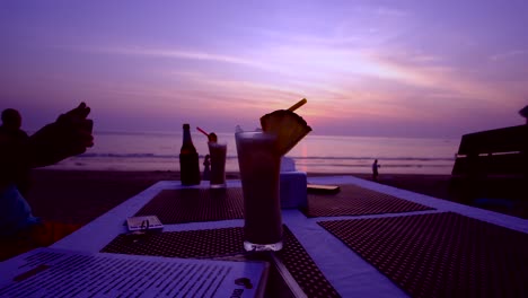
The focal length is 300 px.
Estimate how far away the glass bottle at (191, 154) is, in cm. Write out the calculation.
Endpoints: (187, 123), (191, 185)
True size ≈ 32.4 cm
Apparent size = √((191 - 187)² + (185 - 123)²) = 62 px
Distance from the camera = focal length × true size / apparent size = 300 × 32.4 / 62 = 156.8 cm
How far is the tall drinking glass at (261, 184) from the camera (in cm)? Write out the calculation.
Endpoints: (257, 131), (266, 251)
True size ≈ 27.6 cm
Apparent size = √((266 - 257)² + (251 - 131)²) = 120 px
Distance from the camera = focal length × true size / apparent size = 300 × 27.6 / 120 = 69.0 cm
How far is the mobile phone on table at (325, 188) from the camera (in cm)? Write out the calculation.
Endpoints: (306, 187), (340, 189)
True size ≈ 14.2 cm
Apparent size = √((340 - 306)² + (189 - 187)²) = 34 px
Distance from the camera = focal length × true size / apparent size = 300 × 14.2 / 34 = 125.3 cm
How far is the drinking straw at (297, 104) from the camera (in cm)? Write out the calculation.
Endpoints: (288, 110), (306, 99)
True size ≈ 5.0 cm
Apparent size = √((306 - 288)² + (110 - 99)²) = 21 px
Distance from the camera = focal length × true size / apparent size = 300 × 5.0 / 21 = 71.4 cm
